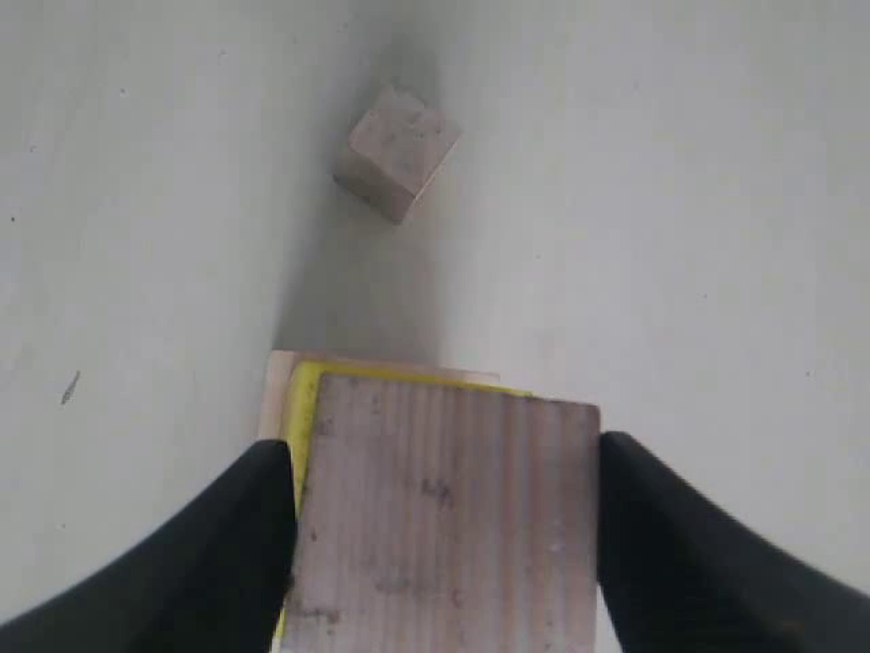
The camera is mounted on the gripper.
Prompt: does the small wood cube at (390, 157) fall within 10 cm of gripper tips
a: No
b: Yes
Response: a

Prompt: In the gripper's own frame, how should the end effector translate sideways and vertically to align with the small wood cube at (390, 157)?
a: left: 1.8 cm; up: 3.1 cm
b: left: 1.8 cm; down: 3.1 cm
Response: a

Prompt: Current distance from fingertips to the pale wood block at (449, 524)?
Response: 1.7 cm

